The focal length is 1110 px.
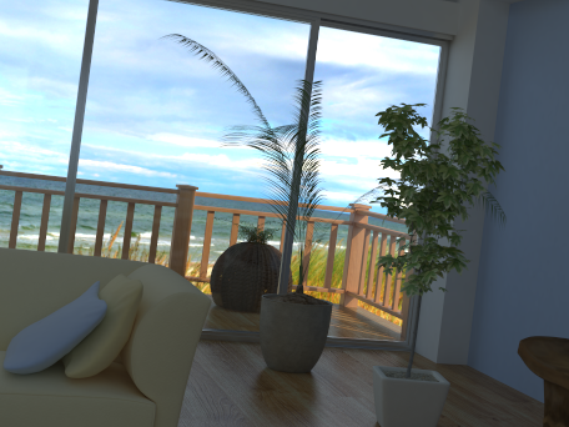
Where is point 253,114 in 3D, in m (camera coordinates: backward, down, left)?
(-6.60, -0.59, 0.18)

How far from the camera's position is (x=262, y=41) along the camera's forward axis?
21.6 ft

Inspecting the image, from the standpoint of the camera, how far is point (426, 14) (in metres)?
6.74

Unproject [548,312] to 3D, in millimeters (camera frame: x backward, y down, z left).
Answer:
(-5715, 523, -1379)

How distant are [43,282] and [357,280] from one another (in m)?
3.19

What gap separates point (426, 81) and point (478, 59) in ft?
1.55

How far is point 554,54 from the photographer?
5.92m

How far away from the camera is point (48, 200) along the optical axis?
20.9 ft

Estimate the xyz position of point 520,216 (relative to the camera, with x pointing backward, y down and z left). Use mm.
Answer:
(-6131, 20, -1326)

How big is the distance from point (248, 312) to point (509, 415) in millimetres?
1934

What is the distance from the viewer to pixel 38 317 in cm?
392

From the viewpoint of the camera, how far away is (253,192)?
6.64 m

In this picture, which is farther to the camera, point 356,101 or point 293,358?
point 356,101

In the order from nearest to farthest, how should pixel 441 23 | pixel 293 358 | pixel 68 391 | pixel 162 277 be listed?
pixel 68 391 → pixel 162 277 → pixel 293 358 → pixel 441 23

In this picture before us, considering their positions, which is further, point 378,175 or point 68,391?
point 378,175

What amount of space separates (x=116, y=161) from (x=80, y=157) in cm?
20

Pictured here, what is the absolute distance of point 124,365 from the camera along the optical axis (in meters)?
3.67

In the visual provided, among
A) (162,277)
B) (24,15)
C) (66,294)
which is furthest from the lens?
(24,15)

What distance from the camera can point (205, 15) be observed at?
6.49 meters

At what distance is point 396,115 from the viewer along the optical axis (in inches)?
176

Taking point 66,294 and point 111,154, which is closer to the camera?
point 66,294

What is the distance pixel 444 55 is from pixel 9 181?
2.70m

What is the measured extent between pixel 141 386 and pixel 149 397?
44 mm
